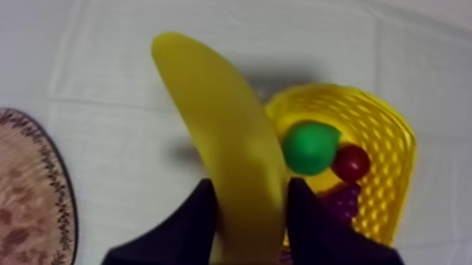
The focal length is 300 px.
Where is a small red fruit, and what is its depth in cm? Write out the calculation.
Position in the image: (350, 165)
Edge pixels: (338, 176), (364, 149)
Size in the image = √((364 − 338)² + (176 − 149)²) = 37 px
True size ≈ 4.5 cm
Depth = focal length × true size ÷ size in the image = 300 × 4.5 ÷ 37 = 36.5 cm
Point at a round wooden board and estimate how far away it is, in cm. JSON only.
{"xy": [35, 205], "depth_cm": 32.5}
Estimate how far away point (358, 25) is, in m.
0.404
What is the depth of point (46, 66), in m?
0.349
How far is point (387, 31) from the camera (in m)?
0.409
